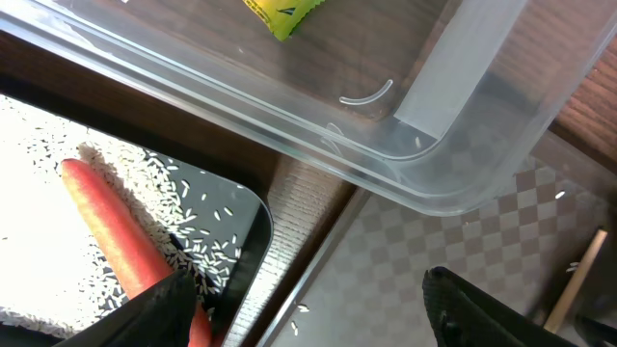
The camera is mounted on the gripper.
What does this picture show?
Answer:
A close view from above a gripper shows a clear plastic bin with a green and yellow item inside, next to a dark tray holding white grains and an orange carrot-like object.
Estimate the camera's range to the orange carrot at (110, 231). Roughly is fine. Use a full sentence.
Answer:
The range from the camera to the orange carrot at (110, 231) is 17 centimeters.
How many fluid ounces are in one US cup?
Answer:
There are 8 fluid ounces in one US cup.
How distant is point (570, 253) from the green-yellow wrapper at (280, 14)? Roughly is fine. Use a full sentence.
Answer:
The segment joining the green-yellow wrapper at (280, 14) and point (570, 253) has a length of 24 centimeters.
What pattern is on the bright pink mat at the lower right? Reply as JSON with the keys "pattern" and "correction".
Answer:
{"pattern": "checkered", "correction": "The mat is grey, not bright pink."}
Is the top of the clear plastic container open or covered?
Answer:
Open
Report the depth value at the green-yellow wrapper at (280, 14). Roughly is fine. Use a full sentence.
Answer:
Judging by eye, the green-yellow wrapper at (280, 14) is 15 centimeters from the camera.
